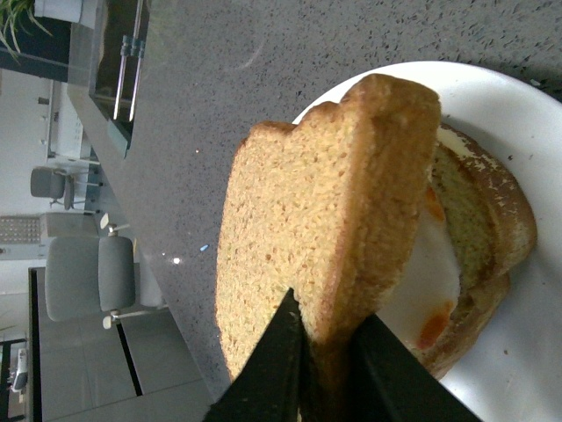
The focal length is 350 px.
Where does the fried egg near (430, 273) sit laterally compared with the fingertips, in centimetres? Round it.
right 4 cm
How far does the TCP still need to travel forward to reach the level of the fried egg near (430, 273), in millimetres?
about 16 mm
